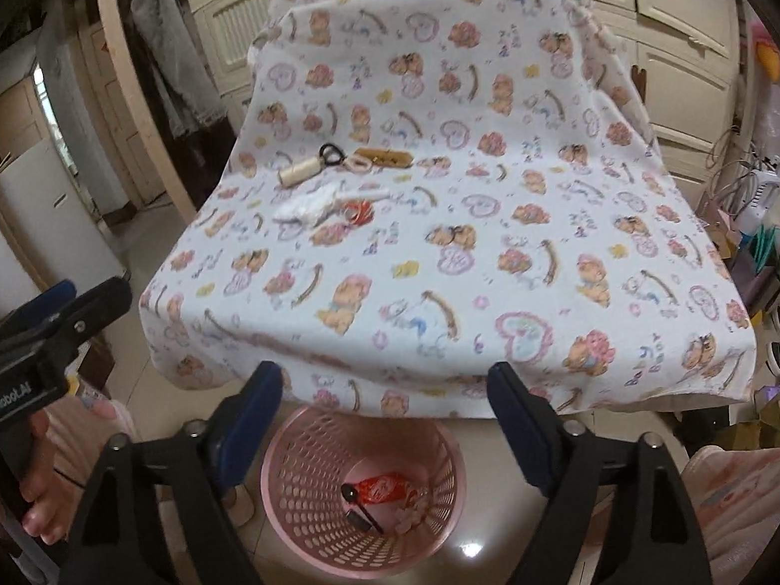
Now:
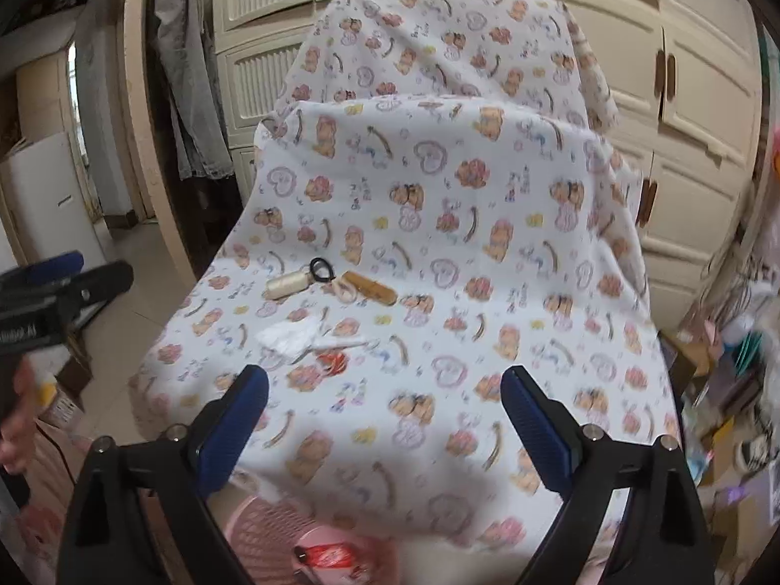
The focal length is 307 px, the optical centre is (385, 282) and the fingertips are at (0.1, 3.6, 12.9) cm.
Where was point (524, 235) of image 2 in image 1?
[525, 87]
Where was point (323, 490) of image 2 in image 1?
[367, 333]
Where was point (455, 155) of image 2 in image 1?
[445, 21]
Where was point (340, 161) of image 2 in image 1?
[337, 46]
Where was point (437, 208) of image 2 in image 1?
[437, 71]
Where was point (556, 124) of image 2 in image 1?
out of view
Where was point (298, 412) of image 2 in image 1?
[326, 264]
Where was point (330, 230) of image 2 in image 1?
[335, 114]
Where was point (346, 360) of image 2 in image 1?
[372, 210]
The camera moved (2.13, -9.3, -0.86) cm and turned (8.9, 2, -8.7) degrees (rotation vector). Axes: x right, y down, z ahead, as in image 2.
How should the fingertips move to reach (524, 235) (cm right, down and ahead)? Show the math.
Match in image 1: (525, 87)
Lens distortion: too large to triangulate
Estimated depth ≈ 29.2 cm
Right of the camera ≈ 14.4 cm
Down from the camera ≈ -4.9 cm
From the fingertips = (right, down, depth) - fingertips = (14.4, -4.9, 29.2) - (0.1, 3.6, 12.9) = (14.3, -8.5, 16.3) cm
Would closing now pinch that exact spot? no
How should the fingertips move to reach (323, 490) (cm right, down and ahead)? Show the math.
Match in image 1: (367, 333)
Lens distortion: too large to triangulate
Estimated depth ≈ 17.7 cm
Right of the camera ≈ -4.4 cm
Down from the camera ≈ 14.6 cm
From the fingertips = (right, down, depth) - fingertips = (-4.4, 14.6, 17.7) - (0.1, 3.6, 12.9) = (-4.5, 11.0, 4.8) cm
Would closing now pinch that exact spot? no
